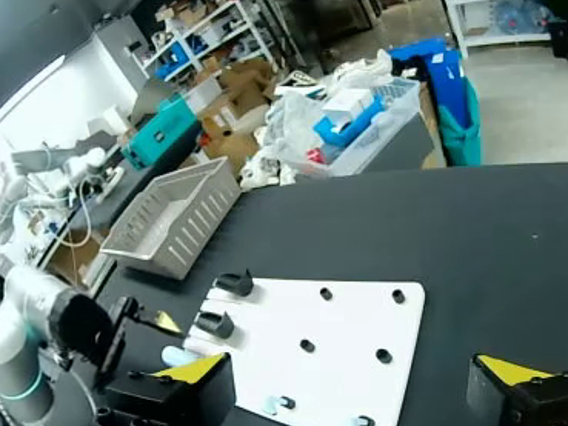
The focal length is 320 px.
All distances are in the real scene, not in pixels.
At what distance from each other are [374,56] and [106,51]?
398.8cm

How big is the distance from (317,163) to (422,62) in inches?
35.37

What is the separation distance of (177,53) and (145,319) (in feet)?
14.868

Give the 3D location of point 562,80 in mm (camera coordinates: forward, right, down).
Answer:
(1485, 1832, -997)

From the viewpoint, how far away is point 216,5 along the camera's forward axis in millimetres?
3127

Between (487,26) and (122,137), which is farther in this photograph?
(122,137)

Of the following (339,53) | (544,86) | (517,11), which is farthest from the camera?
(339,53)

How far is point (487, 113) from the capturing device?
165.5 cm

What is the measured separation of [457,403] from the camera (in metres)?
0.191

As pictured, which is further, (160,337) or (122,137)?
(122,137)

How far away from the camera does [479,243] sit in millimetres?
282

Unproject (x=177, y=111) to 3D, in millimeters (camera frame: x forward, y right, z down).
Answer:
(1514, -545, -504)

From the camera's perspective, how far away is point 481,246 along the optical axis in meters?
0.278

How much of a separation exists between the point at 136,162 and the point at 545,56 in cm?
302.5

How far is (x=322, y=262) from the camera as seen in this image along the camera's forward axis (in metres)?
0.387

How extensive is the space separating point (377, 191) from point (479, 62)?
263.2cm

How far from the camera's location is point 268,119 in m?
1.264

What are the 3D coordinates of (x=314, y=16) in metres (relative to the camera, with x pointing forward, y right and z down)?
(4.863, 0.356, -3.408)

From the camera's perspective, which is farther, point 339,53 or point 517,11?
point 339,53

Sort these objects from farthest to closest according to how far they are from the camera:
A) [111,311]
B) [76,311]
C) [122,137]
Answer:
[122,137] → [111,311] → [76,311]

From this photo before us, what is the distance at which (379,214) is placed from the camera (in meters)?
0.392

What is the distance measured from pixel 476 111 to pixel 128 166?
191.9 centimetres

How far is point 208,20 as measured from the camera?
131.54 inches
